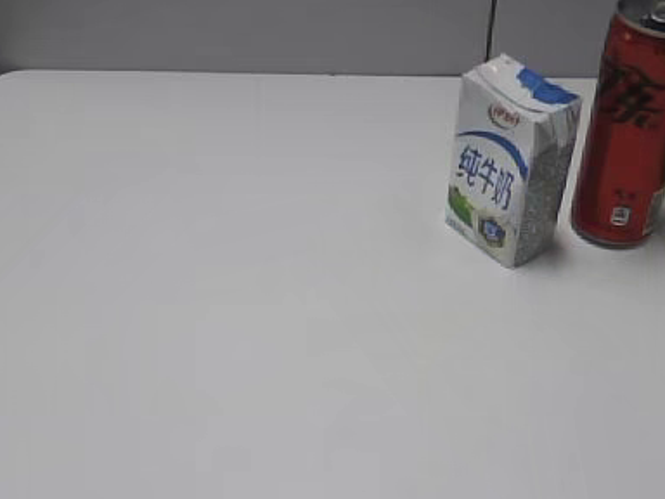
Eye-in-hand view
[INFO] the milk carton est. width (centimeters): 6.8
[INFO] the milk carton real-world length (centimeters): 11.0
